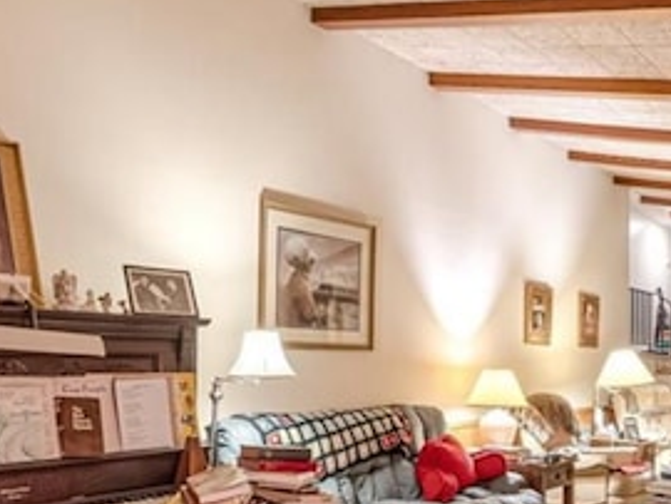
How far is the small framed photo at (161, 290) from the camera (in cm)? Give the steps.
Edges: (125, 288), (195, 292)
True size ~ 33.3 cm
Apparent size = sqrt((195 - 125)**2 + (292 - 288)**2) = 70 px
Focal length ~ 790 px
Depth = focal length * true size / apparent size = 790 * 33.3 / 70 = 375.8 cm
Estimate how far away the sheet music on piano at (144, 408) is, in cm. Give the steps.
Edges: (144, 374), (144, 450)
True size ~ 30.7 cm
Apparent size = 450 - 374 = 76 px
Depth = focal length * true size / apparent size = 790 * 30.7 / 76 = 319.1 cm
